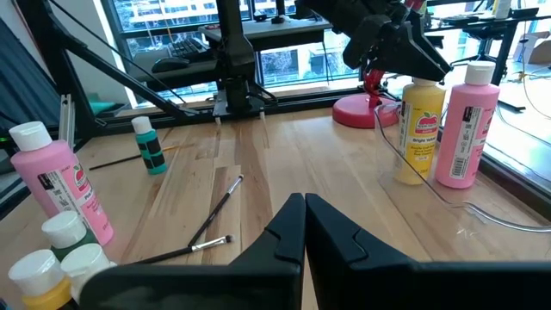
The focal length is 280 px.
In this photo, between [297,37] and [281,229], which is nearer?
[281,229]

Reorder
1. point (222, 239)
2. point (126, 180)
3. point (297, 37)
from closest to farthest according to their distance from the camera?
point (222, 239) → point (126, 180) → point (297, 37)

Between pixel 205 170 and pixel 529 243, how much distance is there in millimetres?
448

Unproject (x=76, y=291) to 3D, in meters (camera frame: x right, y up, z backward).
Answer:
(-0.156, -0.103, -0.210)

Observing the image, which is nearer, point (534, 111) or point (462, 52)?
point (534, 111)

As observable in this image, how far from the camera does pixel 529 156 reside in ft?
1.391

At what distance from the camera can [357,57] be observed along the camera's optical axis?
0.953 feet

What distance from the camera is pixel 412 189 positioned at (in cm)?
39.6

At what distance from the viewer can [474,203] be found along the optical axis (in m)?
0.359

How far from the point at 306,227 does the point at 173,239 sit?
0.313 m

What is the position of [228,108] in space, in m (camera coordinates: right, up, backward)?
(-0.128, 0.114, -0.682)

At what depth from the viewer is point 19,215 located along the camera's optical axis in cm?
42.0

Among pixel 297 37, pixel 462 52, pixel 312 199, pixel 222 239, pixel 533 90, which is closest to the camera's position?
pixel 312 199

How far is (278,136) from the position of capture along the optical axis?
0.586 metres

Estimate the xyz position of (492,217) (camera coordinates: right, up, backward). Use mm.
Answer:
(257, -75, -336)

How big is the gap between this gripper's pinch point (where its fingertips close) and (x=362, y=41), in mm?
231

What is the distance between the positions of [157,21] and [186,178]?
333.7cm

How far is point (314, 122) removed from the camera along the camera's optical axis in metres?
0.628

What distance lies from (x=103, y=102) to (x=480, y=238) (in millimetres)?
3859

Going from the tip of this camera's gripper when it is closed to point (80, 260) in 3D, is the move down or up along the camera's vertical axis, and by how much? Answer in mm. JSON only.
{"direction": "down", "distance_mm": 59}

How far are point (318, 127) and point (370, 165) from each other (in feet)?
0.593

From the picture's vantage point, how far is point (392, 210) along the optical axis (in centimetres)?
36.2

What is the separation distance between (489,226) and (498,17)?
2.822 m

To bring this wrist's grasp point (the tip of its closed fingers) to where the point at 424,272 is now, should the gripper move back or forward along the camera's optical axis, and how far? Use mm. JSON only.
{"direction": "back", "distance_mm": 75}

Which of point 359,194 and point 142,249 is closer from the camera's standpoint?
point 142,249

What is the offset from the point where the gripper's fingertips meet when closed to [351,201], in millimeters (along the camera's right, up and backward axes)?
(87, -45, -275)

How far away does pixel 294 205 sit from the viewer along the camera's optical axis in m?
0.090
